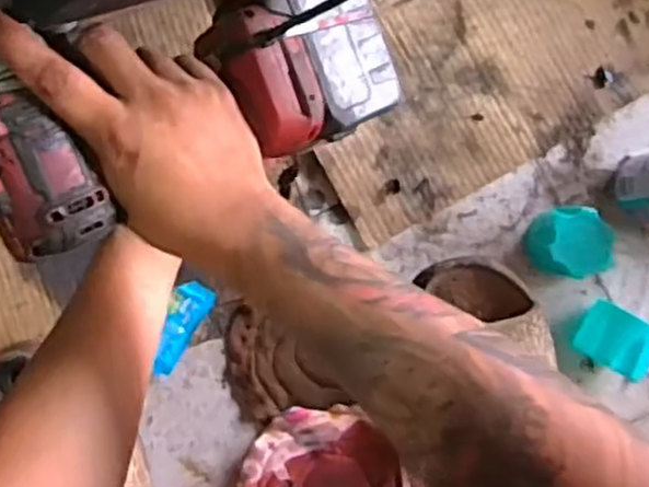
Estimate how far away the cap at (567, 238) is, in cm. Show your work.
Edges: (521, 244), (615, 243)
True size ≈ 8.3 cm
Apparent size = sqrt((615 - 521)^2 + (244 - 243)^2) = 94 px
Focal length ≈ 770 px
Distance = focal length * true size / apparent size = 770 * 8.3 / 94 = 68.0 cm
